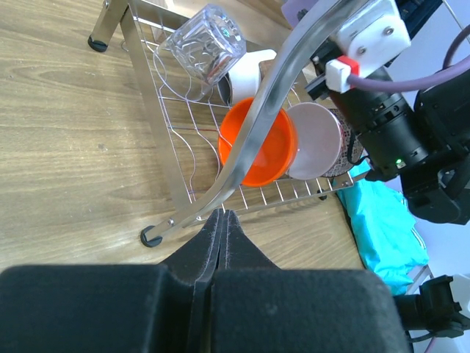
the cup at (203, 49) measured width: 7.3 cm
nearer of the teal cloth at (391, 245) and the cup at (203, 49): the cup
the orange bowl at (277, 151) camera depth: 35.8 cm
